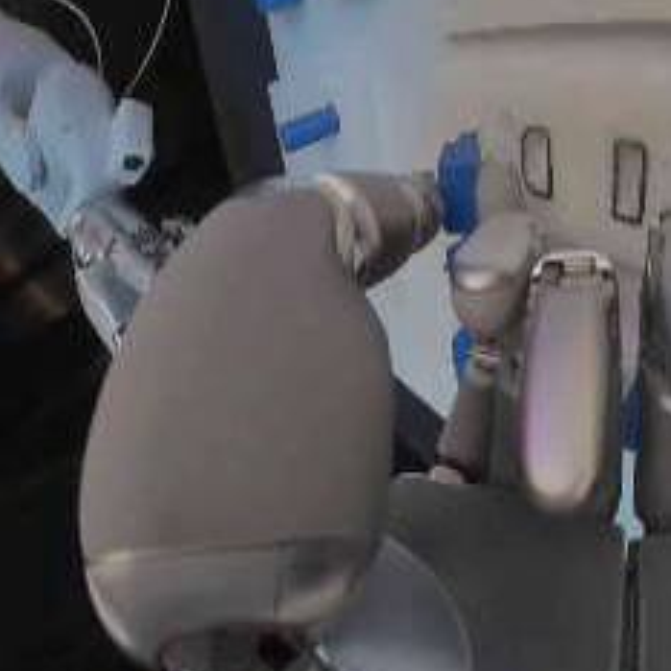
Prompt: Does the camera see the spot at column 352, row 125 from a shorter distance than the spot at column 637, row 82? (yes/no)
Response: no

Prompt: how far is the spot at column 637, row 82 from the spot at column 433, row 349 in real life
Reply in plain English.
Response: The direct distance between the spot at column 433, row 349 and the spot at column 637, row 82 works out to 201 millimetres.

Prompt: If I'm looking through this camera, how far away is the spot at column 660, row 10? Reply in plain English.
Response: From the lens, the spot at column 660, row 10 is about 64 millimetres away.

